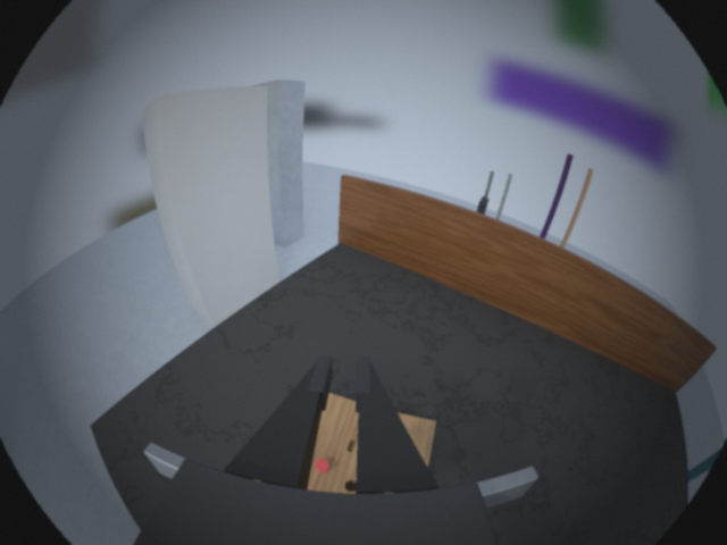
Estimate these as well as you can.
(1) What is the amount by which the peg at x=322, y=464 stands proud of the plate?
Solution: Approx. 2 centimetres.
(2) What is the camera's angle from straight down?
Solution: Approx. 54°.
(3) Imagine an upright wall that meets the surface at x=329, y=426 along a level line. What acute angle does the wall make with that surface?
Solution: Approx. 90°.
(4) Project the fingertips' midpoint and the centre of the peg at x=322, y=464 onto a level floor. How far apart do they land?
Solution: Approx. 3 centimetres.
